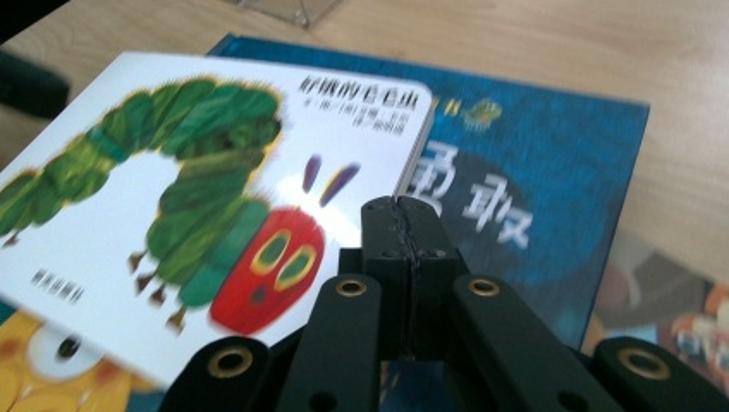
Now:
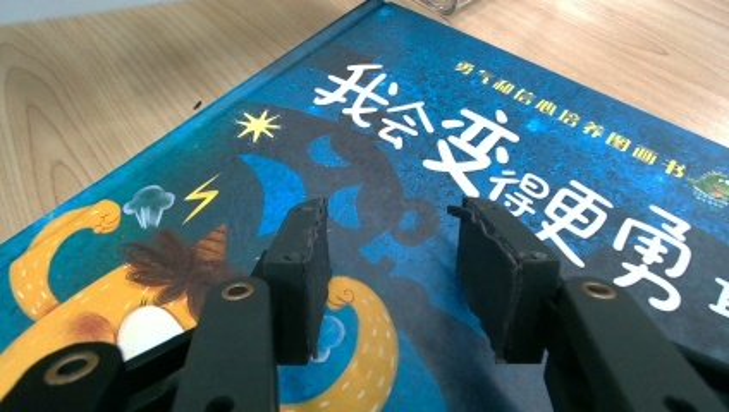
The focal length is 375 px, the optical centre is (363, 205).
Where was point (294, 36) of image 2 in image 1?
hidden
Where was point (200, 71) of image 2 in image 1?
hidden
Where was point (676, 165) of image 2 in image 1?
[454, 103]
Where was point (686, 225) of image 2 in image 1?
[454, 151]
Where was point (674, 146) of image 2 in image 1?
[454, 88]
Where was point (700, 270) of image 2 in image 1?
[460, 184]
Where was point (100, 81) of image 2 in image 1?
hidden
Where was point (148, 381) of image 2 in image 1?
on the gripper
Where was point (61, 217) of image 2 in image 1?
out of view
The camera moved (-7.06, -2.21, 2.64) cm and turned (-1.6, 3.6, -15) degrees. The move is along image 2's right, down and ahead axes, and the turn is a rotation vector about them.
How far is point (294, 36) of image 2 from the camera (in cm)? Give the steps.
Same point in image 1: hidden, so can't triangulate
Estimated depth ≈ 22.0 cm
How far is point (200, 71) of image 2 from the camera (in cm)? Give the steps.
Same point in image 1: hidden, so can't triangulate
Estimated depth ≈ 20.6 cm
